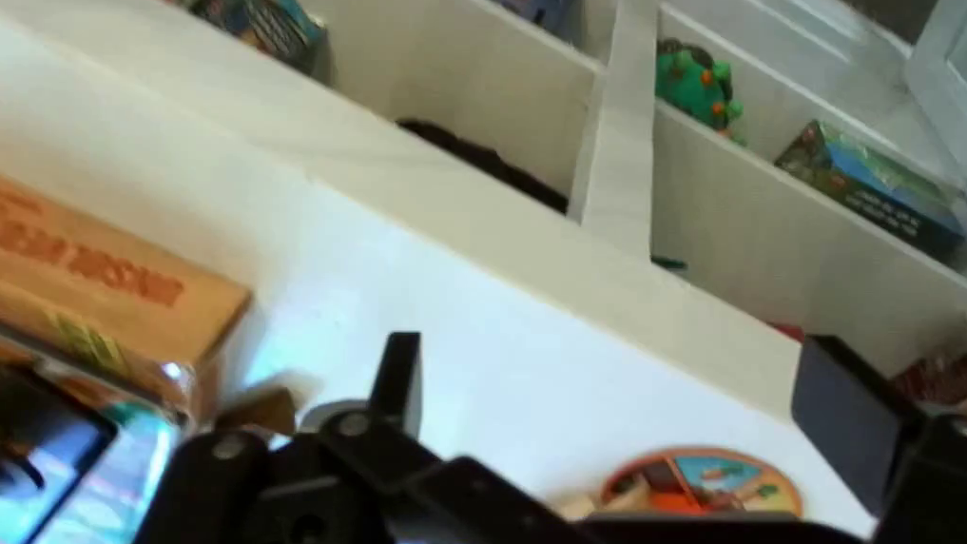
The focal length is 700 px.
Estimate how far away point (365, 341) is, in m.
0.322
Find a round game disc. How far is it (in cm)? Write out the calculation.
Location: (691, 481)
Edges: (609, 479), (791, 482)
Size in the image = sqrt((791 - 609)**2 + (482 - 479)**2) = 182 px
Actual size ~ 8.4 cm
Distance from the camera = focal length * actual size / size in the image = 700 * 8.4 / 182 = 32.3 cm
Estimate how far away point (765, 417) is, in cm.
30.1
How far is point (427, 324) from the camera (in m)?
0.307
